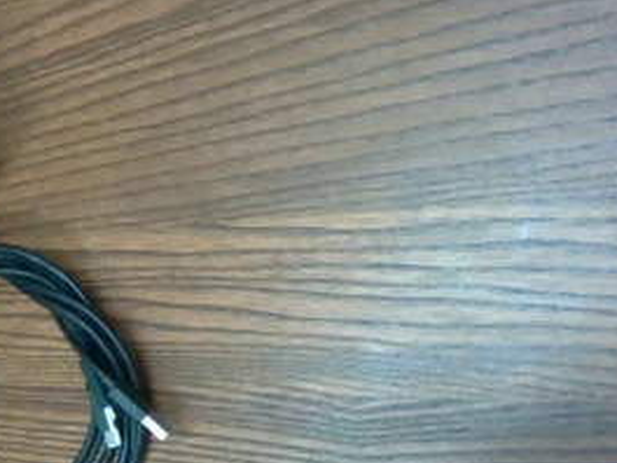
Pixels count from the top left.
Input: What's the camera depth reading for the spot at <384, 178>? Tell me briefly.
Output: The depth is 31.1cm.
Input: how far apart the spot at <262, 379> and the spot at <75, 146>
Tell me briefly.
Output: They're about 14.5cm apart.
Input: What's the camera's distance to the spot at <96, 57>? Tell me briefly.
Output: I'd say 35.9cm.
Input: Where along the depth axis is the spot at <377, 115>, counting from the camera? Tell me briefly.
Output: I'd say 31.6cm.
